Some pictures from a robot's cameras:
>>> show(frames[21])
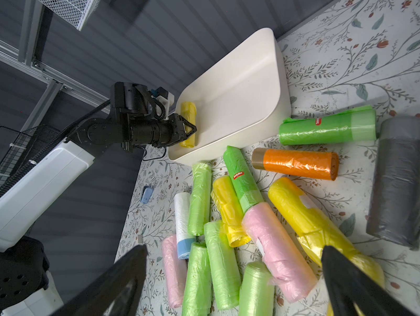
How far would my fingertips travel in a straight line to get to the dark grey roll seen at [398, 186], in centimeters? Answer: Roughly 22.3 centimeters.
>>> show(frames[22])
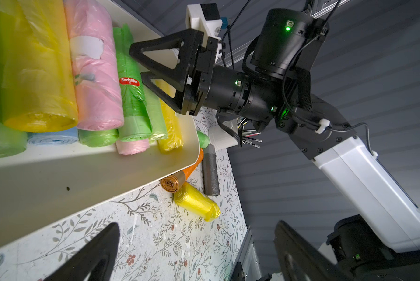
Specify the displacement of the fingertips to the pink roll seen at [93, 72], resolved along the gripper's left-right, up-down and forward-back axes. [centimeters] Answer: Left 10.7 centimeters, up 7.3 centimeters, forward 11.3 centimeters.
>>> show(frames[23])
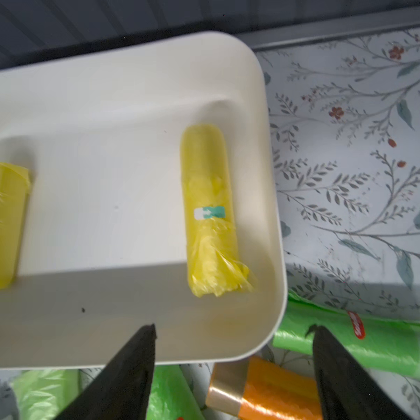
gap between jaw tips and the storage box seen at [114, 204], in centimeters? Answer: Roughly 23.4 centimeters.
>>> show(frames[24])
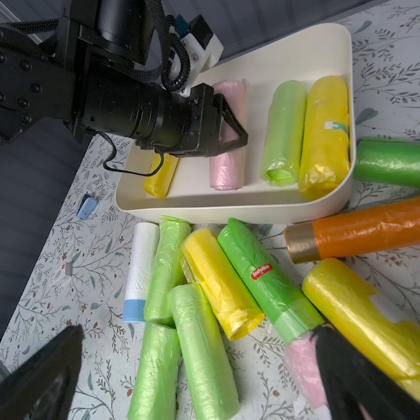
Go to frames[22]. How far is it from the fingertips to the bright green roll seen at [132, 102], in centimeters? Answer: Roughly 17.4 centimeters.
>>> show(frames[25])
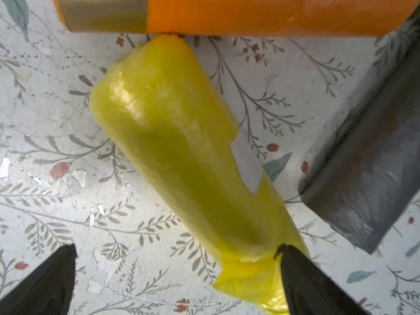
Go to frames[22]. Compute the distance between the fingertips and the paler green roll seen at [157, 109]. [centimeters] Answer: Roughly 23.8 centimeters.
